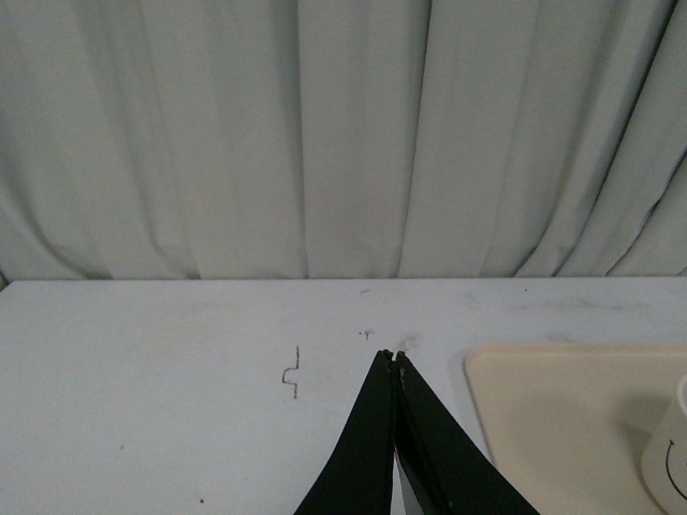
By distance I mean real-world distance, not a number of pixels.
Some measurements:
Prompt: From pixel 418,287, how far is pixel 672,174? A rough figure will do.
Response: 33 centimeters

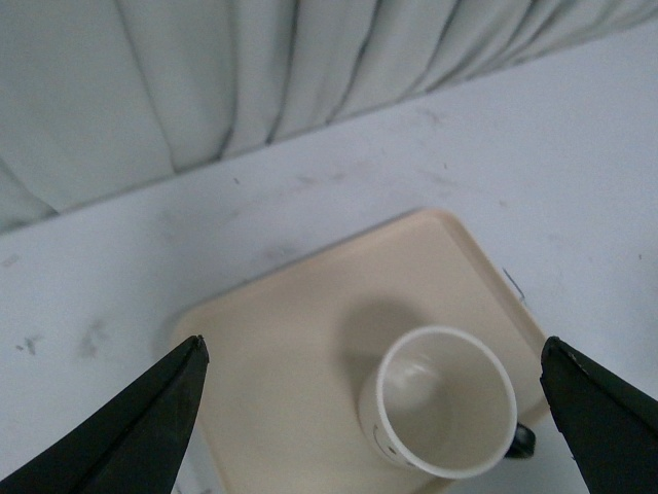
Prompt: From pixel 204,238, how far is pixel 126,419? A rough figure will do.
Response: 34 centimeters

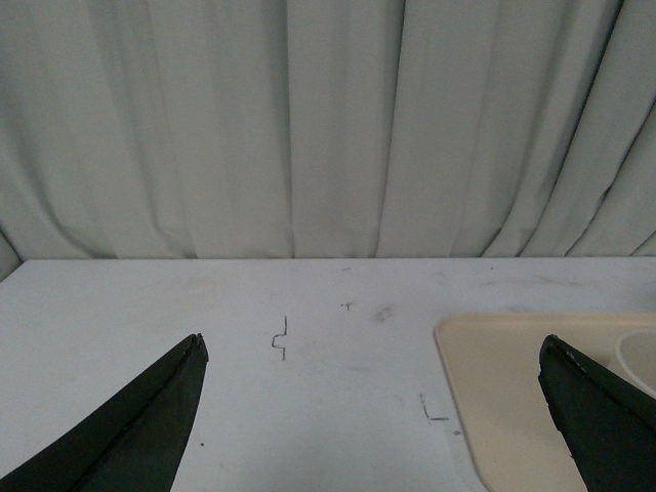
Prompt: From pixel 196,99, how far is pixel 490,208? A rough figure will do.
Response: 41 centimeters

